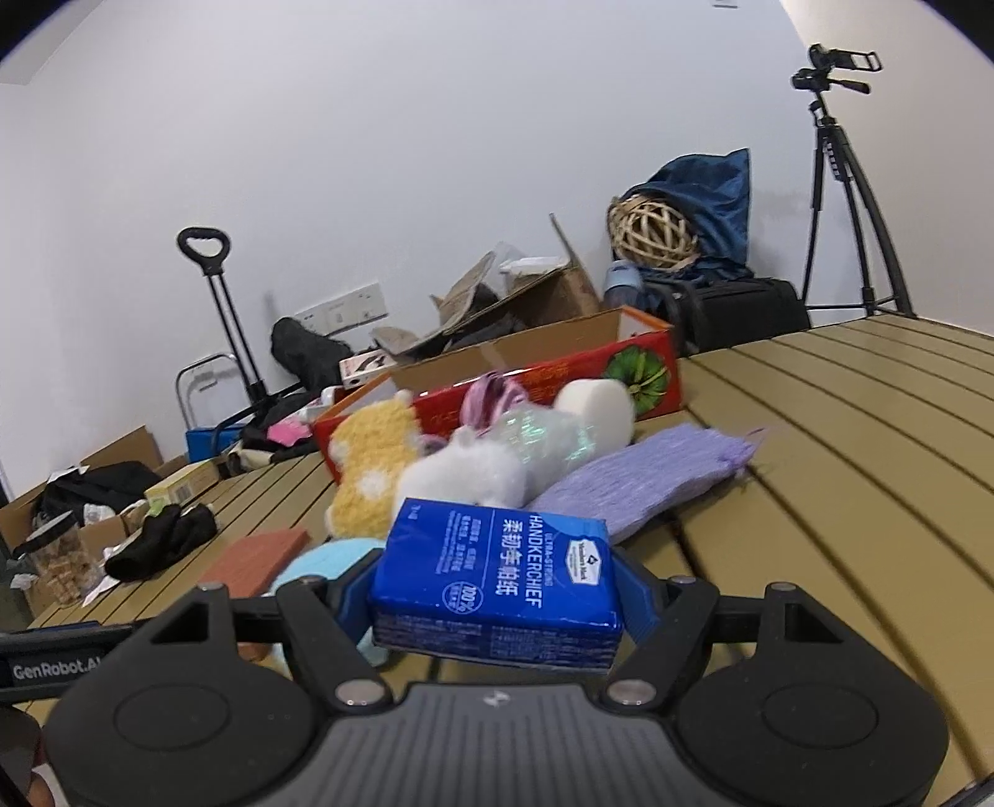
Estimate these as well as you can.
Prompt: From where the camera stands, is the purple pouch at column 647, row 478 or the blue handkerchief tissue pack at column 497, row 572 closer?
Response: the blue handkerchief tissue pack

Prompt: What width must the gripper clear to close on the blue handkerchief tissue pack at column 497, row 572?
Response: 6.3 cm

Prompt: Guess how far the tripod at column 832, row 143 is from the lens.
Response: 62.5 cm

